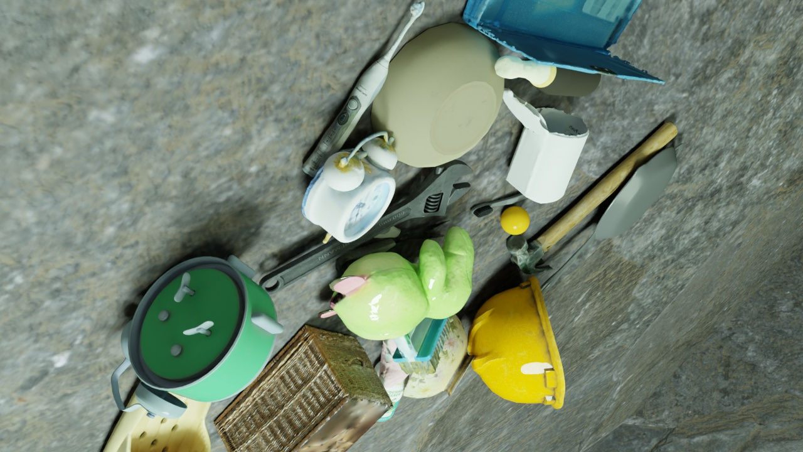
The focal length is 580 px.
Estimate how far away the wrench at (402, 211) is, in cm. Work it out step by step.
Opposite edges: (267, 292), (469, 166)
True size across the line of sight ≈ 26.2 cm
Size in pixels = √((469 - 267)² + (292 - 166)²) = 238 px
Depth = focal length · true size / size in pixels = 580 · 26.2 / 238 = 63.8 cm
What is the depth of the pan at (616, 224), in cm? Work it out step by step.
Opposite edges: (662, 149), (549, 287)
True size across the line of sight ≈ 30.0 cm
Size in pixels = √((662 - 549)² + (287 - 149)²) = 178 px
Depth = focal length · true size / size in pixels = 580 · 30.0 / 178 = 97.8 cm
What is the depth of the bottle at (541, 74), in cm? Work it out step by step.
Opposite edges: (494, 68), (596, 88)
True size across the line of sight ≈ 11.0 cm
Size in pixels = √((596 - 494)² + (88 - 68)²) = 104 px
Depth = focal length · true size / size in pixels = 580 · 11.0 / 104 = 61.3 cm
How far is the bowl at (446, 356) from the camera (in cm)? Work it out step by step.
Opposite edges: (459, 319), (404, 396)
True size across the line of sight ≈ 14.4 cm
Size in pixels = √((459 - 404)² + (396 - 319)²) = 95 px
Depth = focal length · true size / size in pixels = 580 · 14.4 / 95 = 87.9 cm
